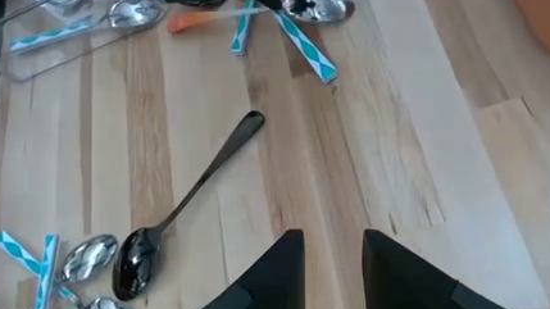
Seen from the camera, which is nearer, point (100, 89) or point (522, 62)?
point (522, 62)

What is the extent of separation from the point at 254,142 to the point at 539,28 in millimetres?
239

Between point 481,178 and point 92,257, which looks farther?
point 92,257

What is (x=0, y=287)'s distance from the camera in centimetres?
40.6

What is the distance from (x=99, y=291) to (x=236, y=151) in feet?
0.57

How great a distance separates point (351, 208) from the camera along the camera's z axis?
318 millimetres

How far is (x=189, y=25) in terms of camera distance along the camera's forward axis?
1.486ft

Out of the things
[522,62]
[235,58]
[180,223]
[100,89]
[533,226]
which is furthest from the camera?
[100,89]

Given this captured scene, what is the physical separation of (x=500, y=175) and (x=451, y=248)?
6.4 cm

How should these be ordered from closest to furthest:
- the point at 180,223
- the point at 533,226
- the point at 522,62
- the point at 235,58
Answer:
1. the point at 533,226
2. the point at 522,62
3. the point at 180,223
4. the point at 235,58

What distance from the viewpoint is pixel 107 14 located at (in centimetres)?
50.9

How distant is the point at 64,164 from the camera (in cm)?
44.1

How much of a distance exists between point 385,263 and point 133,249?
0.30 meters

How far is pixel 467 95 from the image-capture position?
0.32 meters

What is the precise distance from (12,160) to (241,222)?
0.973 ft

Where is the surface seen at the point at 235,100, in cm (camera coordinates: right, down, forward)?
(-3.7, -5.0, 39.7)

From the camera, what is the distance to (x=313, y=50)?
0.38 m

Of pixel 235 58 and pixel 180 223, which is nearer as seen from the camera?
pixel 180 223

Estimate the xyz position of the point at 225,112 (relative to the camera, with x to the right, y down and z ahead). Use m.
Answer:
(-0.047, -0.039, 0.396)

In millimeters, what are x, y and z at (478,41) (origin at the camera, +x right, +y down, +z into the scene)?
(167, -92, 337)

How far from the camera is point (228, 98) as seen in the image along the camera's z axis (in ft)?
1.31

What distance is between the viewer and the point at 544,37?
29.9 cm

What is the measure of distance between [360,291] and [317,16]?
9.99 inches
